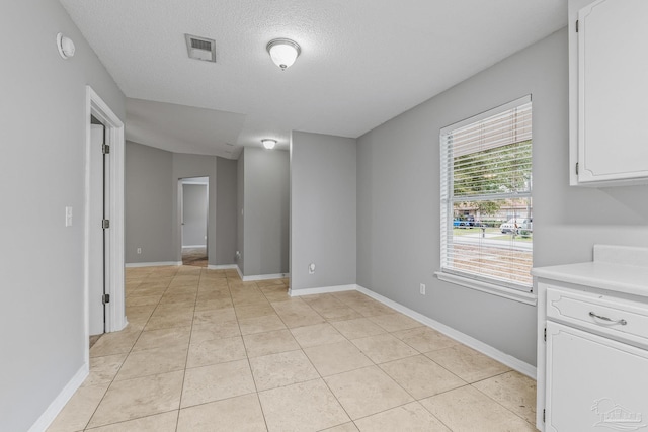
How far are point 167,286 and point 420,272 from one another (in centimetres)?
403

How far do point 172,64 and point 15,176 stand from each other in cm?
161

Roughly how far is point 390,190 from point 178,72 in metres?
2.67

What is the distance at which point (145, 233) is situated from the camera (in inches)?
261

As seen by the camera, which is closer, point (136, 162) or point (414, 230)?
point (414, 230)

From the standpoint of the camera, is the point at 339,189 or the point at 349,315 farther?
the point at 339,189

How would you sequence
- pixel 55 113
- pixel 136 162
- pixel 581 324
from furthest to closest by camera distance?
pixel 136 162 → pixel 55 113 → pixel 581 324

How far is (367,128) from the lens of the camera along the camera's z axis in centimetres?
429

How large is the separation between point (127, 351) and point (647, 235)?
3739 millimetres

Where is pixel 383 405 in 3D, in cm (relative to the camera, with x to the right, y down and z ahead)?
(37, 118, 184)

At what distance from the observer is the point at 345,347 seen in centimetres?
266

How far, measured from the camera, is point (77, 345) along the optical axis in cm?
203

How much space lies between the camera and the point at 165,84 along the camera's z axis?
115 inches

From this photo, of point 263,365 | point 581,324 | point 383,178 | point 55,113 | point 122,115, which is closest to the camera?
point 581,324

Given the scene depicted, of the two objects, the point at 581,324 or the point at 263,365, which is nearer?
the point at 581,324

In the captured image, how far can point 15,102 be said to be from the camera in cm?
138

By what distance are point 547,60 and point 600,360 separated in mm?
1930

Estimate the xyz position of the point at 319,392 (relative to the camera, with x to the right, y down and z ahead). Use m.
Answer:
(-0.03, 1.18, 1.98)

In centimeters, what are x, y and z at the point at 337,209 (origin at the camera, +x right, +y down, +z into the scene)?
(22, -10, 467)

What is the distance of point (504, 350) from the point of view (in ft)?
7.70

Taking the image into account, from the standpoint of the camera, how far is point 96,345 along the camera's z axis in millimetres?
2648

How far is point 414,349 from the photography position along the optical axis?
260 cm

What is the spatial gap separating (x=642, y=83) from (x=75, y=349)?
3.61m
